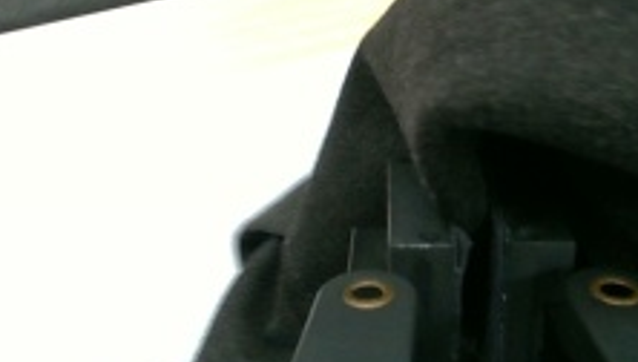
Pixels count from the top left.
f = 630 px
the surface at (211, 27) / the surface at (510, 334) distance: 33.1 centimeters
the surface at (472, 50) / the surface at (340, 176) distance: 4.9 centimeters
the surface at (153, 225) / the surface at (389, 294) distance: 21.7 centimeters
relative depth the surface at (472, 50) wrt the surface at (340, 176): -4.4 centimeters
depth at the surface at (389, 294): 7.2 centimeters
